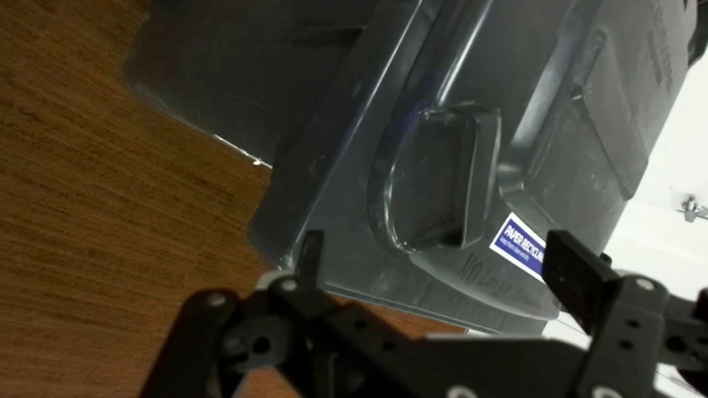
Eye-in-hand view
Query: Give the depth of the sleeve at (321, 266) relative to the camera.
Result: This photo doesn't show any sleeve.
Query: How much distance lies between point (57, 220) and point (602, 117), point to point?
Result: 1.326m
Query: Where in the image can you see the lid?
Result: (381, 266)
